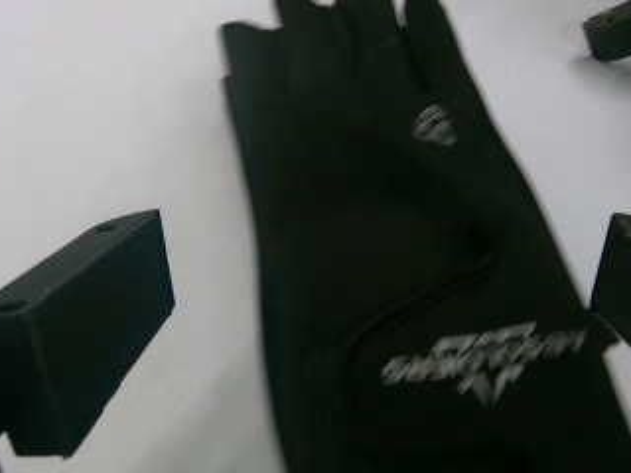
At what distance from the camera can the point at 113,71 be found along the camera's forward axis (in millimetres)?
198

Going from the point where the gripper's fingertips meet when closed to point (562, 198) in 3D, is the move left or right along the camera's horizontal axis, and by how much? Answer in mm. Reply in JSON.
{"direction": "right", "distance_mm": 83}

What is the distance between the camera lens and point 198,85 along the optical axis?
194 millimetres

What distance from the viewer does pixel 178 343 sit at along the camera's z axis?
0.493 ft

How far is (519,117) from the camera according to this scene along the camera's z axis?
18.4cm

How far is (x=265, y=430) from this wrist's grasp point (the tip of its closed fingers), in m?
0.08

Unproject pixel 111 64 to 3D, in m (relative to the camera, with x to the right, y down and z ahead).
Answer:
(-0.090, -0.077, 0.200)

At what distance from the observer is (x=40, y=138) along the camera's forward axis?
7.23 inches

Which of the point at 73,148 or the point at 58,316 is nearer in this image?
the point at 58,316

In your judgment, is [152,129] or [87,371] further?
[152,129]

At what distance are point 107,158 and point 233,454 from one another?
0.12 m

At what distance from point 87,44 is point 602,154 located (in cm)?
23.7

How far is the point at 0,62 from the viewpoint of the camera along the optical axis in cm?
20.0

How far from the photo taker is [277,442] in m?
0.13

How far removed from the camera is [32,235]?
167 millimetres

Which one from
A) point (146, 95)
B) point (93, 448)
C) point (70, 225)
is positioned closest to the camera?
point (93, 448)

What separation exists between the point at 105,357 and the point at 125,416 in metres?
0.09

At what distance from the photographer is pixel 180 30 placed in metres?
0.21

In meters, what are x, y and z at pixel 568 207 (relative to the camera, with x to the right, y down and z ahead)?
(0.105, -0.012, 0.168)

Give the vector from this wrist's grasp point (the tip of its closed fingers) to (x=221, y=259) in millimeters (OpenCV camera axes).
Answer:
(-54, 6, 52)

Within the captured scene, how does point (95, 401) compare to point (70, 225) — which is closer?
point (95, 401)

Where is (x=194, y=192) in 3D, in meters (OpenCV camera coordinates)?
(-0.047, -0.017, 0.173)

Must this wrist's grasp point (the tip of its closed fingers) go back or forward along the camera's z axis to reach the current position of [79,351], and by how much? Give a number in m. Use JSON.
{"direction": "back", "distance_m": 0.046}

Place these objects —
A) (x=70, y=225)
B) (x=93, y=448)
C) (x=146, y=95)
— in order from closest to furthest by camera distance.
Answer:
(x=93, y=448)
(x=70, y=225)
(x=146, y=95)

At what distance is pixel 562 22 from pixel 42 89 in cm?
24.9

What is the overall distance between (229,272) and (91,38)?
0.441ft
